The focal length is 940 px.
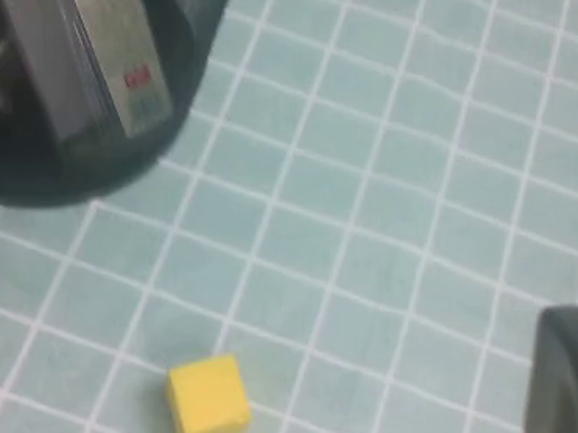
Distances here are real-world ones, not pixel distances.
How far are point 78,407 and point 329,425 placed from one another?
0.139m

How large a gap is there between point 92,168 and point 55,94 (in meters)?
0.071

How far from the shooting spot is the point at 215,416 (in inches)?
19.06

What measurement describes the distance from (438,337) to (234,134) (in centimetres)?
17.9

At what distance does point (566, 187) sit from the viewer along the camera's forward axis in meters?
0.629

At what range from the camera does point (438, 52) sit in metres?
0.659

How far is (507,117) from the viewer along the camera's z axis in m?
0.645

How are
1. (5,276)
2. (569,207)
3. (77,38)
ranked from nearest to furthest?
(77,38), (5,276), (569,207)

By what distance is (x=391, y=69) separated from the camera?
2.120 ft

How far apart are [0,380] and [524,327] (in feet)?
1.006

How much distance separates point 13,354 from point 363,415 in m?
0.198

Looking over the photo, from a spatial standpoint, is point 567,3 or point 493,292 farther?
point 567,3

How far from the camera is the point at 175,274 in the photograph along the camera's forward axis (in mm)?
555

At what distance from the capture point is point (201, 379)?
0.491 meters

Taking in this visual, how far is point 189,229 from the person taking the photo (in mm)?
569

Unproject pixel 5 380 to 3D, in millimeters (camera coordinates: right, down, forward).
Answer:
(-154, 89, 511)

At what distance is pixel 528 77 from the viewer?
663 mm

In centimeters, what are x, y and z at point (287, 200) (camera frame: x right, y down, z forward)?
(-0.1, -1.0, 58.9)

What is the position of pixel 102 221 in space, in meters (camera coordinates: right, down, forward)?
(-0.112, 0.003, 0.561)

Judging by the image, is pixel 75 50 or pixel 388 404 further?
pixel 388 404

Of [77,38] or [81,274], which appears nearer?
[77,38]

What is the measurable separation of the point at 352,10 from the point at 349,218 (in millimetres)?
163

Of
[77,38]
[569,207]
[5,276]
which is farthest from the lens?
[569,207]
